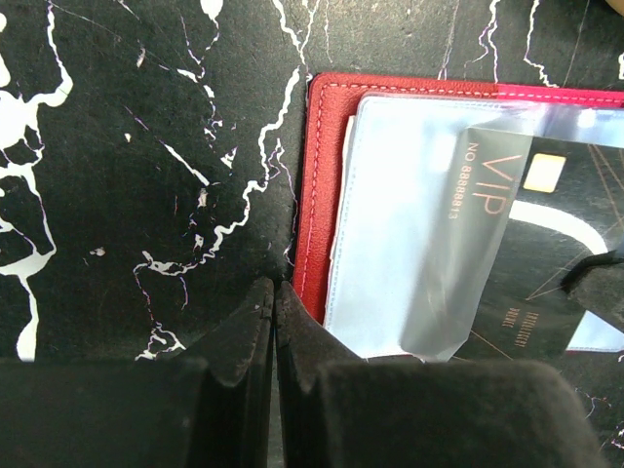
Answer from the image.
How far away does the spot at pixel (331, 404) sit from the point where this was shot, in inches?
The depth is 1.3 in.
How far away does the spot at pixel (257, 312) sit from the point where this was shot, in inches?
The depth is 4.3 in.
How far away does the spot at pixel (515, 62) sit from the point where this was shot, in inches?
The depth is 5.2 in.
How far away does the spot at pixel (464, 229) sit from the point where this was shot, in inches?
The depth is 5.6 in.
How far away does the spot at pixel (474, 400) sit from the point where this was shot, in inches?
The depth is 1.3 in.
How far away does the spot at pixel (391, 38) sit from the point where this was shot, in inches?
The depth is 4.8 in.
